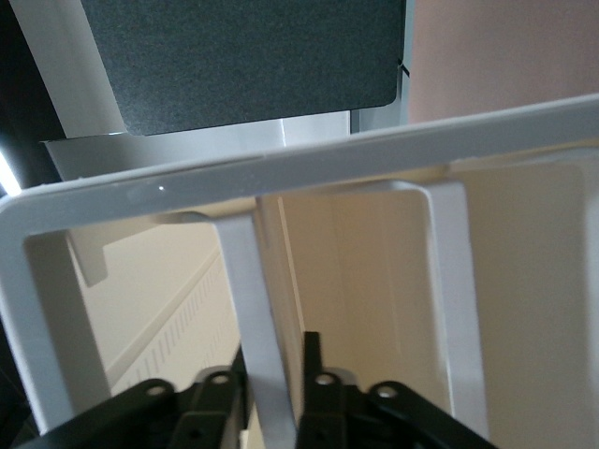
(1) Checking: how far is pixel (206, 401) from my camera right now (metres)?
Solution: 0.106
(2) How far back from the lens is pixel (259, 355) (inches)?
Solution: 4.6
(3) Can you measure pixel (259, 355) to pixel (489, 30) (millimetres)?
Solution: 366
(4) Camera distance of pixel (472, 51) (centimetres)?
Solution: 36.6
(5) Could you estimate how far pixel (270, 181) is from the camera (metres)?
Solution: 0.104
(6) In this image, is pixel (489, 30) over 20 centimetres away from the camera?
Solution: Yes.
